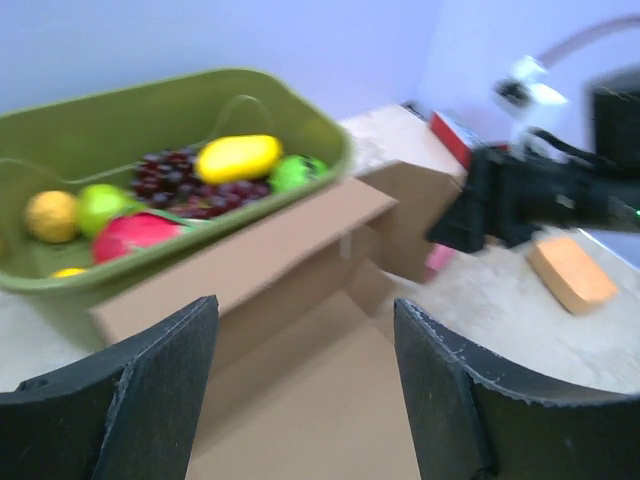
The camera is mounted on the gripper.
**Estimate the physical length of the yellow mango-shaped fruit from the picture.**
0.118 metres

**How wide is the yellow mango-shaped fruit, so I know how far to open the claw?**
0.058 metres

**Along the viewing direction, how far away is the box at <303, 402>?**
0.415 metres

